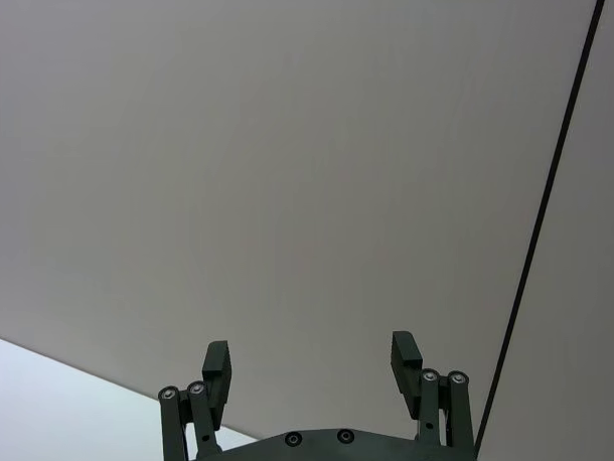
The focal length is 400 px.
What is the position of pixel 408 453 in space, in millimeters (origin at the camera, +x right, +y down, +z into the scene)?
(26, 57, 102)

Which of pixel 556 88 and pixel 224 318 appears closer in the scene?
pixel 556 88

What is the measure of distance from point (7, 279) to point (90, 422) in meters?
0.224

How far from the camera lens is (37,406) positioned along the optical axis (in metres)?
0.414

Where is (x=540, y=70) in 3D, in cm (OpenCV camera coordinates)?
(14.4, -9.9, 24.5)

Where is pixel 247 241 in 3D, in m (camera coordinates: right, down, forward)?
(-0.054, 0.009, 0.354)

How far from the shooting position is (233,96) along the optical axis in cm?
32.4

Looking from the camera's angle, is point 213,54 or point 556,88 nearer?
point 556,88

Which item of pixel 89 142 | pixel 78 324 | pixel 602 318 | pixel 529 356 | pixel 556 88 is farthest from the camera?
pixel 78 324

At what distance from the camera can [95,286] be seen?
1.445 ft

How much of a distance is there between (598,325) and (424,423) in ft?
0.705

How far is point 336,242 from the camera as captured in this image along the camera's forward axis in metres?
0.324

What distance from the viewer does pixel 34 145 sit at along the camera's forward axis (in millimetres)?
417

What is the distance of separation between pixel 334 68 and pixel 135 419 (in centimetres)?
39.6

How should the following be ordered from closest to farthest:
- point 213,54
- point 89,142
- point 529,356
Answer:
1. point 529,356
2. point 213,54
3. point 89,142

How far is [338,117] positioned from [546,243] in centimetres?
16.9

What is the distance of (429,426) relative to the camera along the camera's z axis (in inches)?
4.93

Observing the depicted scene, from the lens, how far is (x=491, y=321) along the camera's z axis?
29.5 centimetres

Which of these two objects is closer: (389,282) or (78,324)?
(389,282)

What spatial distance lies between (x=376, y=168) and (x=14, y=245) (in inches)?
17.52

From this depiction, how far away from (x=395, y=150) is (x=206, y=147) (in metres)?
0.162

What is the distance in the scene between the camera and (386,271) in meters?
0.315

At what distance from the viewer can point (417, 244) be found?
0.300 metres
